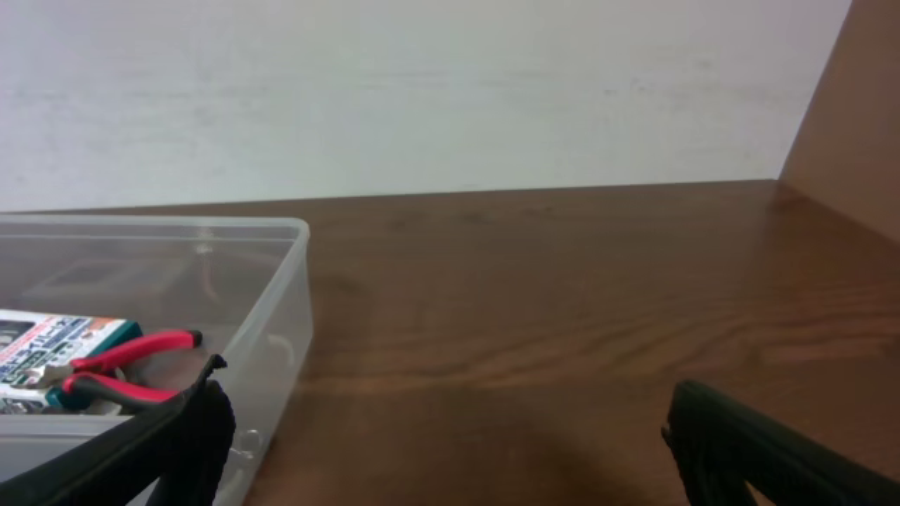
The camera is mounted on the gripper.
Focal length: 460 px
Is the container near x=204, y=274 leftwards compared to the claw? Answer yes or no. yes
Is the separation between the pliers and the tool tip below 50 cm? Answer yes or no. yes
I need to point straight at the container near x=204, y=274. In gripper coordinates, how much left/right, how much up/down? Shift 20.0 cm to the left and 10.1 cm down.
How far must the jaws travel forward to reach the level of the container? That'd be 25.8 cm.
